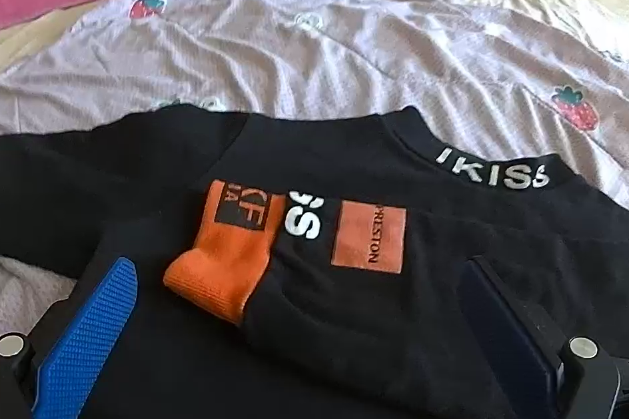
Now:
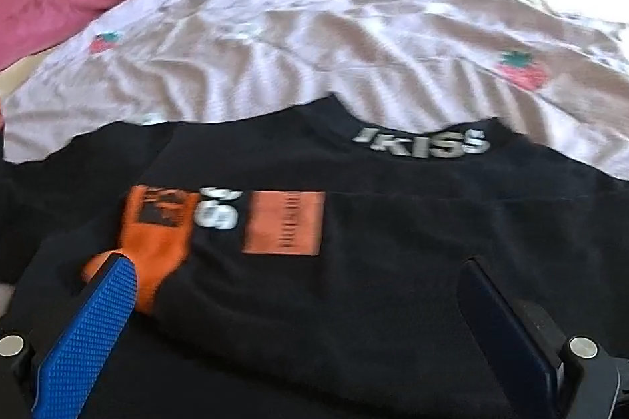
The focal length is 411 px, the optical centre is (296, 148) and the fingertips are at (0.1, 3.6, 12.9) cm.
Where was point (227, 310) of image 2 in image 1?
[319, 323]
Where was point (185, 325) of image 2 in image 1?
[276, 337]
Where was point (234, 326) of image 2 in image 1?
[326, 339]
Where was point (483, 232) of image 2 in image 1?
[546, 264]
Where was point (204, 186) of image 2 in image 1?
[290, 190]
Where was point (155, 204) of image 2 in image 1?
[237, 204]
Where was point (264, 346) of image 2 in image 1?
[356, 362]
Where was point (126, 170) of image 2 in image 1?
[194, 160]
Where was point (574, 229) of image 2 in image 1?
[618, 272]
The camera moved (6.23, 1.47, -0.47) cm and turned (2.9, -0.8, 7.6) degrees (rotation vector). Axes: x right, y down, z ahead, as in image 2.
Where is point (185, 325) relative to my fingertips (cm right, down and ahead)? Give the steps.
Same point in image 1: (276, 337)
Lens distortion: too large to triangulate
Depth ≈ 18.1 cm
Right of the camera ≈ -5.4 cm
Down from the camera ≈ 8.6 cm
Offset = (right, down, depth) − fingertips = (-5.4, 8.6, 18.1) − (0.1, 3.6, 12.9) = (-5.5, 5.0, 5.2) cm
Between the fingers? no
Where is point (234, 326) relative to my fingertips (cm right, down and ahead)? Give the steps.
Same point in image 1: (326, 339)
Lens distortion: too large to triangulate
Depth ≈ 18.1 cm
Right of the camera ≈ -3.0 cm
Down from the camera ≈ 8.5 cm
Offset = (right, down, depth) − fingertips = (-3.0, 8.5, 18.1) − (0.1, 3.6, 12.9) = (-3.1, 4.9, 5.2) cm
Between the fingers? no
